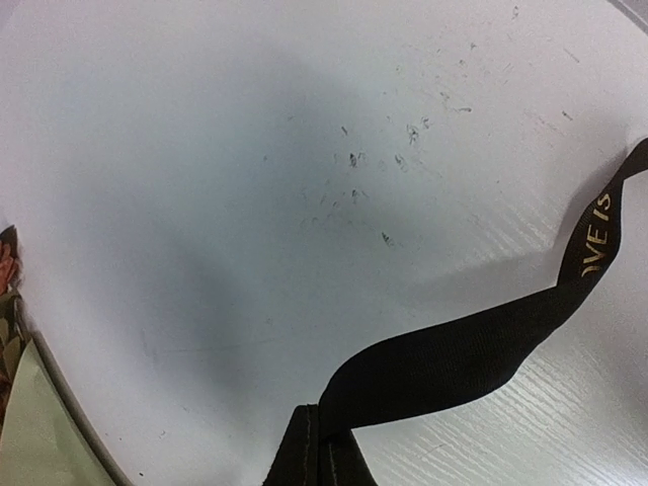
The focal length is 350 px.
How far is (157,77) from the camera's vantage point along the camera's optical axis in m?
0.159

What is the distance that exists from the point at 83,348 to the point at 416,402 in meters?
0.188

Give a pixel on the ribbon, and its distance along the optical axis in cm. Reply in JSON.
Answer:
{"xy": [456, 354], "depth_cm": 12.4}

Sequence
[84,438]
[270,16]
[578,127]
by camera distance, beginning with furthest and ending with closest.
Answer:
[84,438], [270,16], [578,127]

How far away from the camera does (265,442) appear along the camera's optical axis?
0.071m

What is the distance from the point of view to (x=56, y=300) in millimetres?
179

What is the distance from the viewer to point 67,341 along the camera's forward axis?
177 millimetres

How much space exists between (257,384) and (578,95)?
191mm

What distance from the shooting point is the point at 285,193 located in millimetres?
142

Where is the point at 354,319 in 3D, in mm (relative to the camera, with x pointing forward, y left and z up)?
(136, -15, -30)

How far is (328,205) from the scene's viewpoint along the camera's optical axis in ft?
0.452

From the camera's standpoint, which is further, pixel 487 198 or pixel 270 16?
pixel 270 16

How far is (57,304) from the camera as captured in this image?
0.179 metres

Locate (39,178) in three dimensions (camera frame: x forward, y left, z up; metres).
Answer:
(0.184, 0.189, 0.044)

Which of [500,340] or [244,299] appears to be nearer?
[500,340]

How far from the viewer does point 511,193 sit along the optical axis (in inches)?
4.76

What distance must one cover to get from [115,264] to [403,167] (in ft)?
0.493

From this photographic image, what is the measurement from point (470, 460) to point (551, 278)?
0.086 meters
